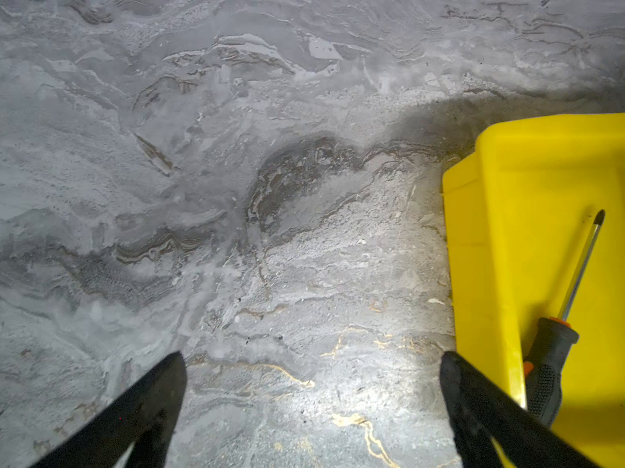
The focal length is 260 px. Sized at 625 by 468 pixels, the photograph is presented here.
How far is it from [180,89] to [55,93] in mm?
121

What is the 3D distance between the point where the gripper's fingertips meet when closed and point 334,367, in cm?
14.6

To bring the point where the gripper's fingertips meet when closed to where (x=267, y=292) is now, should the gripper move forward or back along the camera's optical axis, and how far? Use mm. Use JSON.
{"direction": "forward", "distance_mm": 138}

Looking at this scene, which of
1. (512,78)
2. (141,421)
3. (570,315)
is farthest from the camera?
(512,78)

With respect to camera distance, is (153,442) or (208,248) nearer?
(153,442)

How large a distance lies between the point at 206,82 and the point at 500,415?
29.8 cm

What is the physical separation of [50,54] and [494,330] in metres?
0.446

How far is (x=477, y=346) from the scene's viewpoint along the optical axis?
0.195 meters

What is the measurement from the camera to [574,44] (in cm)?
25.0

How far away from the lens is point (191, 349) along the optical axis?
0.231 m

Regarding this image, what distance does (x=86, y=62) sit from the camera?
0.254 meters

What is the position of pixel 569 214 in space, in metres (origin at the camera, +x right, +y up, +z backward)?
(0.232, 0.016, -0.233)

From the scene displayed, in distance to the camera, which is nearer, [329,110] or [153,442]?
[153,442]

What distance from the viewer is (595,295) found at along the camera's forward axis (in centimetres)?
22.7

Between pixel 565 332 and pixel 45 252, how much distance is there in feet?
1.446

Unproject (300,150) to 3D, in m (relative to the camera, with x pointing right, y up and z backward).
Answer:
(-0.011, 0.074, -0.244)

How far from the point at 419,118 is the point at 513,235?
13.1cm

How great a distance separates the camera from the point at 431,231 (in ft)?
0.775

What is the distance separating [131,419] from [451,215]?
0.762 feet

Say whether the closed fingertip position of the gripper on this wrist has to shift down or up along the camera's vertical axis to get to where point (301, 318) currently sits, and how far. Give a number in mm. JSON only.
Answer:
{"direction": "down", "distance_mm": 21}

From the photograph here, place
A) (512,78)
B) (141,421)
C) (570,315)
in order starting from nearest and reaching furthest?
(141,421)
(570,315)
(512,78)

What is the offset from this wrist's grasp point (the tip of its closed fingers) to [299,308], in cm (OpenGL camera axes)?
(-1.2, -1.3, -13.7)

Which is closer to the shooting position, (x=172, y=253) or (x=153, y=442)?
(x=153, y=442)

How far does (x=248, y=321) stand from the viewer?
0.232m

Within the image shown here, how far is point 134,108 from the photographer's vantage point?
24.9 cm

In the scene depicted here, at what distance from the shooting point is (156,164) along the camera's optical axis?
9.63 inches

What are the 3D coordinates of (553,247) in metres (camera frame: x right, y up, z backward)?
(0.214, -0.011, -0.230)
